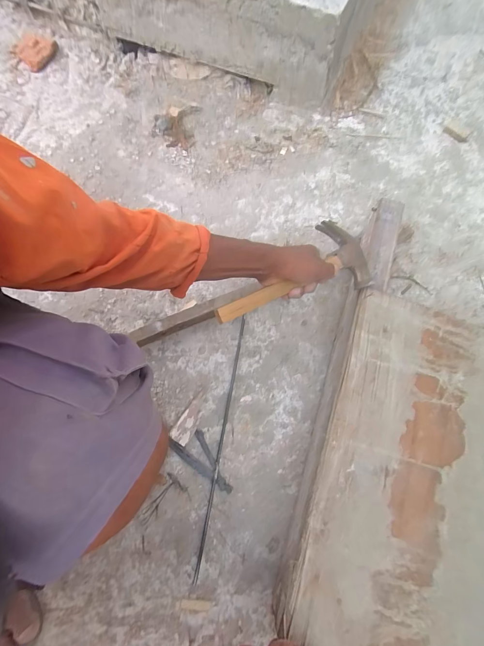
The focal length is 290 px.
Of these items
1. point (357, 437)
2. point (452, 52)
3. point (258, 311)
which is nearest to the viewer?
point (357, 437)

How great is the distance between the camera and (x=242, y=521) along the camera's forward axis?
1.623ft

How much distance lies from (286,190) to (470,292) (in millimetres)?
455

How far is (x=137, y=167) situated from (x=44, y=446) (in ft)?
2.36

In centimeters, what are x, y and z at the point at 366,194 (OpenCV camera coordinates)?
(29.0, -30.1, 69.0)

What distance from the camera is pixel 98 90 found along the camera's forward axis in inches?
30.40

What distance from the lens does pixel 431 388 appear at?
475 mm

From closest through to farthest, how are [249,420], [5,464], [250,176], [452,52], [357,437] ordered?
[5,464]
[357,437]
[249,420]
[250,176]
[452,52]

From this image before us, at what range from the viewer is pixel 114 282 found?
0.33 m

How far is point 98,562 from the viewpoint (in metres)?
0.48

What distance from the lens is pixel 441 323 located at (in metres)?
0.50

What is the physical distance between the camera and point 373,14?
33.90 inches

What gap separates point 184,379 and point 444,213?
687 mm

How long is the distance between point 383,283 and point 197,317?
0.34 metres

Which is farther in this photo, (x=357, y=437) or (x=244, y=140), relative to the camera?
(x=244, y=140)

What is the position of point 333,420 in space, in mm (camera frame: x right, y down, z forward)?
(136, 145, 441)

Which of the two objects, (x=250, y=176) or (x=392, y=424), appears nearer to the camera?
(x=392, y=424)

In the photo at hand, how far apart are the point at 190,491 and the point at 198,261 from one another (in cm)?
39.3

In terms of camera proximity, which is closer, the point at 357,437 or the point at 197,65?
the point at 357,437

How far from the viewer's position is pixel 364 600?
1.291 ft

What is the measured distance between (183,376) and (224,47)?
29.70 inches

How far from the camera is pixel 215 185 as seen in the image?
0.69 meters

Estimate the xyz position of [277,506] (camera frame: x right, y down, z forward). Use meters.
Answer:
(0.060, 0.312, 0.501)
